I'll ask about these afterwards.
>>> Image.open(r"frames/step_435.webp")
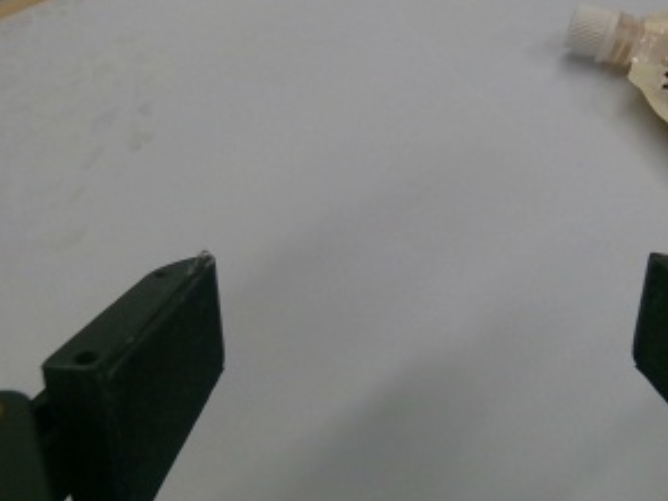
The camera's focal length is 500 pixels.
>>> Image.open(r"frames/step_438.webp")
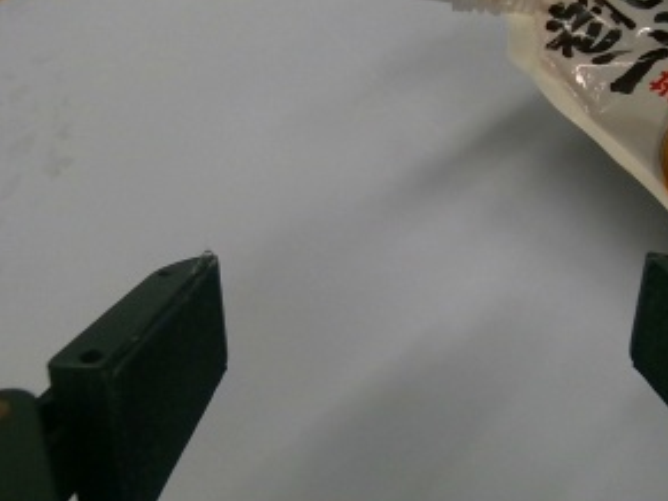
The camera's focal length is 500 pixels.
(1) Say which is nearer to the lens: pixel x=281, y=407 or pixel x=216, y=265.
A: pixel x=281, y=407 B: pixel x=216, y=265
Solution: B
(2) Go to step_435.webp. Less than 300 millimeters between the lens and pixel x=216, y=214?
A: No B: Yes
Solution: B
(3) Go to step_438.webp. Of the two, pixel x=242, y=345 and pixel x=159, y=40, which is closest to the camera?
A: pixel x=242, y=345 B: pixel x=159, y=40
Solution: A
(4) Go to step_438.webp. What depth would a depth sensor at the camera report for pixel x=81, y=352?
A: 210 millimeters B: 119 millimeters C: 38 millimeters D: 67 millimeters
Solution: D
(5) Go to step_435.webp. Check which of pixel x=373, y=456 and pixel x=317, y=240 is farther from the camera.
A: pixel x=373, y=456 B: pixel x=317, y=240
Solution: B
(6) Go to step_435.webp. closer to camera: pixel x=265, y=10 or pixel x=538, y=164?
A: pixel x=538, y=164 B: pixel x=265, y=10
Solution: A
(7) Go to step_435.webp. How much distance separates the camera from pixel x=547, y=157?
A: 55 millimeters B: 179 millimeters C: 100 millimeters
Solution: B
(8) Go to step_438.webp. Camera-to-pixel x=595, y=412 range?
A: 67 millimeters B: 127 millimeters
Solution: B
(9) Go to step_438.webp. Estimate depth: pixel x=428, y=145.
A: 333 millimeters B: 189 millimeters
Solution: B
